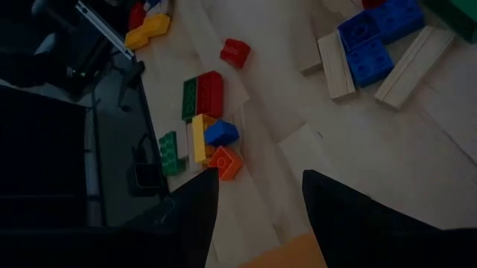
Please identify which of the green studded brick @ (189, 97) and the small blue brick @ (220, 134) is nearest the camera.
=> the small blue brick
Tell me if the small blue brick @ (220, 134) would slide into a 2 centimetres opening without touching the sides. True or false?
=> false
Estimate the real-world distance between the yellow brick @ (203, 121) and the small blue brick @ (220, 134). Answer in centimeters.
=> 4.0 centimetres
depth from camera for the yellow brick @ (203, 121)
Answer in centimeters.
=> 32.7 centimetres
